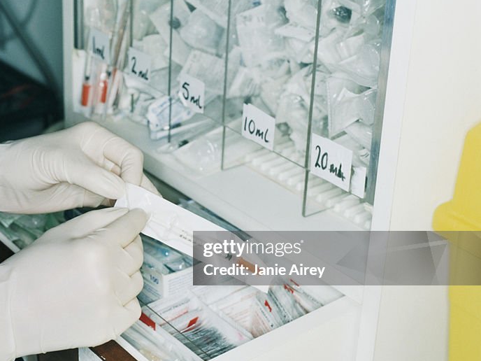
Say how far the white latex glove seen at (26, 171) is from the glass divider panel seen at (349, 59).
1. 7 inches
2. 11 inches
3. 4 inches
2
